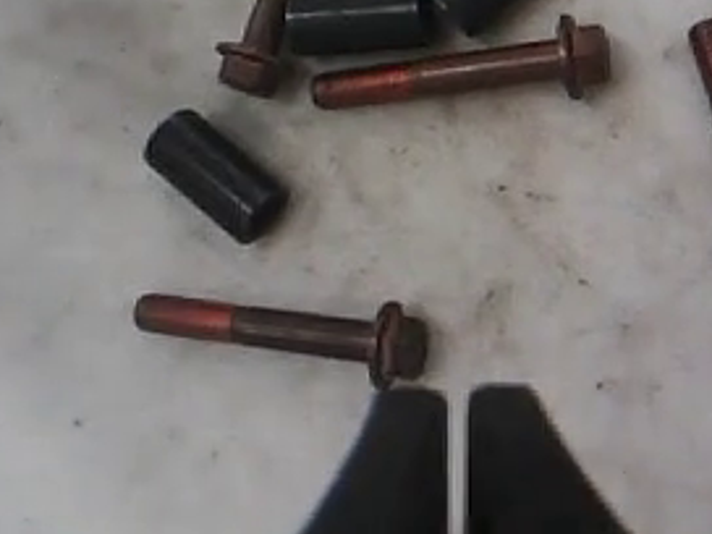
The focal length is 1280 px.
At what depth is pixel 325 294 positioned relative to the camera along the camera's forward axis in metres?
0.32

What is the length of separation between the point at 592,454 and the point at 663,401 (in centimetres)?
2.1

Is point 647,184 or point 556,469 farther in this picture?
point 647,184

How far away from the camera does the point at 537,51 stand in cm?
29.7

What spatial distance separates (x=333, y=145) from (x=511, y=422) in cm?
22.1

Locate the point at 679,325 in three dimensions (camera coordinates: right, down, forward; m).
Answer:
(0.075, 0.014, 0.299)

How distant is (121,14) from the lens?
0.34 meters

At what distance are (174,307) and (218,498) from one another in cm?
4.8

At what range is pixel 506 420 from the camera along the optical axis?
0.359 feet

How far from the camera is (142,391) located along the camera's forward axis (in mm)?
335

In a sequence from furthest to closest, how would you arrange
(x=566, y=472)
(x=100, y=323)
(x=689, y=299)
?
(x=100, y=323), (x=689, y=299), (x=566, y=472)

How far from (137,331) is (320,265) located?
5.1cm

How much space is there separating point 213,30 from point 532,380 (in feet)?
0.40

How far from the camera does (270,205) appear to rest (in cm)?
31.5

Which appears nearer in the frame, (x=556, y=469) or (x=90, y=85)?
(x=556, y=469)

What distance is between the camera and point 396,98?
0.31 m

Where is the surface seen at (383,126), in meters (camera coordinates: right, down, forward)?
(0.007, -0.035, 0.321)

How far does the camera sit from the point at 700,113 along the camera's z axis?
0.981ft

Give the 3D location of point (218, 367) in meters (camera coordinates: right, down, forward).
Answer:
(-0.034, 0.025, 0.330)

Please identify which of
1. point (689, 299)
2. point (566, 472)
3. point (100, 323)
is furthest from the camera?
point (100, 323)

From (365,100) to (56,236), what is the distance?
91 millimetres

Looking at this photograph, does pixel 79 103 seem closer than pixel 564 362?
No

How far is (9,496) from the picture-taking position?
13.55 inches
